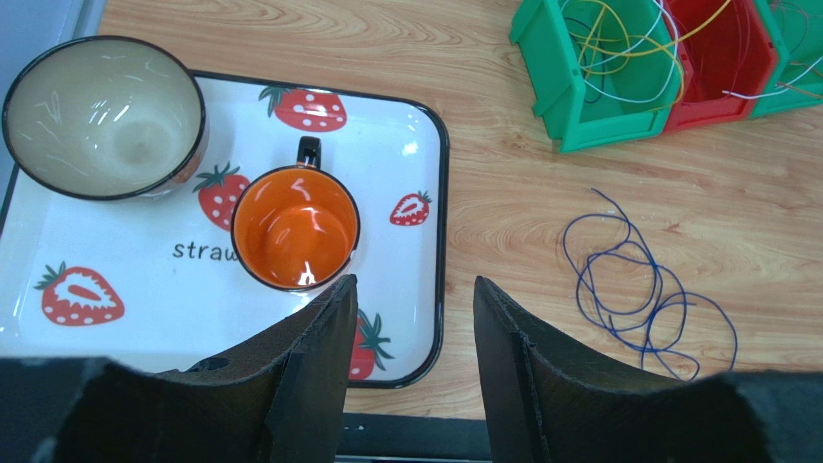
Query: Which object is closer to the gripper's fingertips in 3D space, the strawberry-print tray at (130, 288) or the orange mug at (296, 220)?
Result: the orange mug
Query: From the camera's perspective, does the beige bowl at (107, 127) sit right or left of the hand?
Result: left
Query: Considering only the vertical axis of the image, is the orange mug at (296, 220) down or up from the beige bowl at (107, 127)?
Result: down
Query: Would the fingertips stop short of being level with the beige bowl at (107, 127) if the gripper moved 400 mm the way it points? (Y/N)
Result: N
